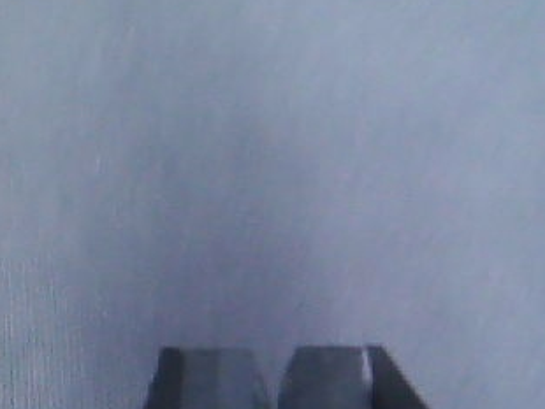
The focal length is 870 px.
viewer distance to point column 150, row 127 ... 37.0 centimeters
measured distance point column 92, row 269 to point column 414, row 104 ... 15.6 centimeters
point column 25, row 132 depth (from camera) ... 36.1 centimeters
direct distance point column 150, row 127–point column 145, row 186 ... 2.7 centimeters
